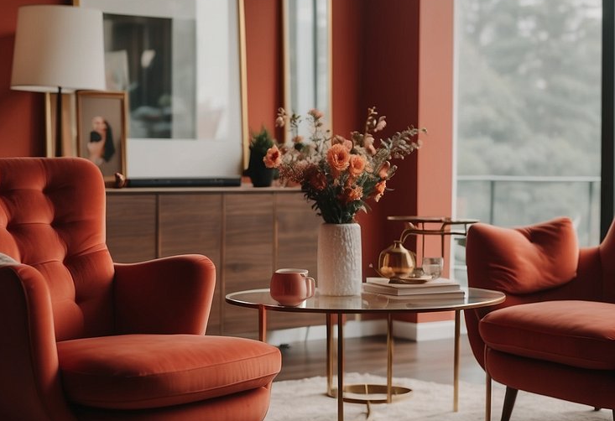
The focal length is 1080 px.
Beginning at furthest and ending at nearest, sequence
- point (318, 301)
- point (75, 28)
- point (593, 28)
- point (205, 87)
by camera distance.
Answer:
point (593, 28) → point (205, 87) → point (75, 28) → point (318, 301)

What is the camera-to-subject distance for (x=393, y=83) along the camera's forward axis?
20.5 ft

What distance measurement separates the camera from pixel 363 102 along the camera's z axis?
21.1 ft

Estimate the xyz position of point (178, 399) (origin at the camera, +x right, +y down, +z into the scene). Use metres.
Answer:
(-0.33, 0.48, 2.78)

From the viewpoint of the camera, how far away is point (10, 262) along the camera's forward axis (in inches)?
113

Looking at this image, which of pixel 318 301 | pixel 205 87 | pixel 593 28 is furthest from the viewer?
pixel 593 28

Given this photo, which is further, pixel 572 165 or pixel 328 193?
pixel 572 165

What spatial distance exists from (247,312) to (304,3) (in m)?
1.92

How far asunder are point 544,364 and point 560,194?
4025 millimetres

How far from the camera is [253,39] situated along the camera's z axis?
5987 mm

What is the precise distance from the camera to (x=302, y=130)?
19.6ft

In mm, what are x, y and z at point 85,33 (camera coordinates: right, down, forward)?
(-988, -786, 4832)

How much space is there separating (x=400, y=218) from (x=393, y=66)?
2.18m

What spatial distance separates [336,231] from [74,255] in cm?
83

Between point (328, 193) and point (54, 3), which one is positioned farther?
point (54, 3)

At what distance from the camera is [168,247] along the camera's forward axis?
515 centimetres

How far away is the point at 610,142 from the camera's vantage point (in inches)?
219

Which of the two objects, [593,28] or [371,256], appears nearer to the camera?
[371,256]

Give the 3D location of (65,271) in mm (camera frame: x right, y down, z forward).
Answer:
(-751, 188, 3376)

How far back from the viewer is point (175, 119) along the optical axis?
5641mm

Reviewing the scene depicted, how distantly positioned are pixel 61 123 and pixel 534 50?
952 centimetres

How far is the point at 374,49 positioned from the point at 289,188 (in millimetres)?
1216

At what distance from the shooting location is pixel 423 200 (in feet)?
20.0
